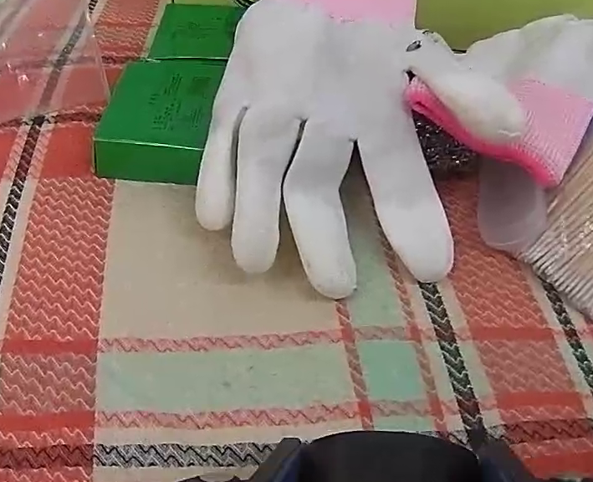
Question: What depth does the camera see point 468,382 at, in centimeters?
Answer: 18.7 cm

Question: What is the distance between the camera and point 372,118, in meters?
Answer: 0.228 m

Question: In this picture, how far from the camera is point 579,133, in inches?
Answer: 9.0 in

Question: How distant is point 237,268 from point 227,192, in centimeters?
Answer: 2.6 cm

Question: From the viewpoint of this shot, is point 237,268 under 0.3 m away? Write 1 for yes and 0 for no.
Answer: 1

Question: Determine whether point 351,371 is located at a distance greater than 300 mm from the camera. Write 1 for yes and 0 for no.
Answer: 0

